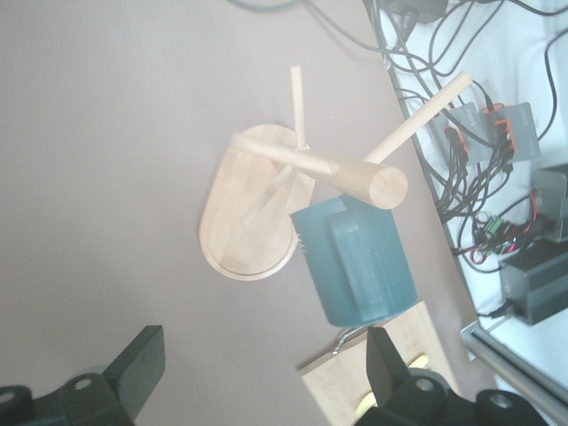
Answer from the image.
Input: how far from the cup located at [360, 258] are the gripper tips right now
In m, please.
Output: 0.099 m
